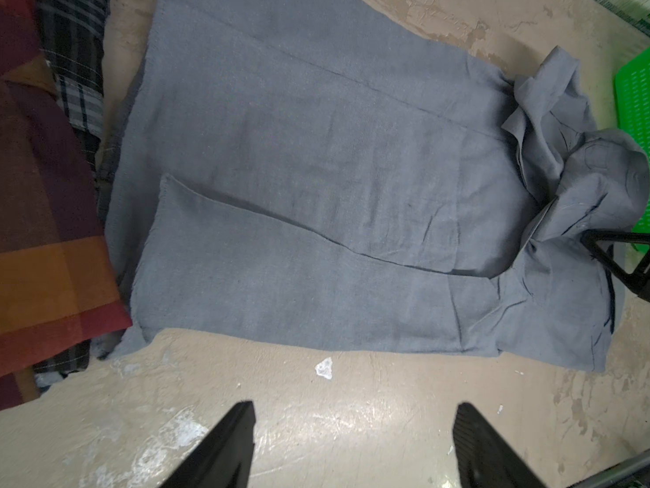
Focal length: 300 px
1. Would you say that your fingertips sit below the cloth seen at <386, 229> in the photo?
Yes.
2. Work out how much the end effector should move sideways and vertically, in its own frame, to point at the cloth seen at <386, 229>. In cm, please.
Go 3.6 cm to the right and 2.6 cm down.
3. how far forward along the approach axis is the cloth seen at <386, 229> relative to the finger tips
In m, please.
Estimated 0.210 m.
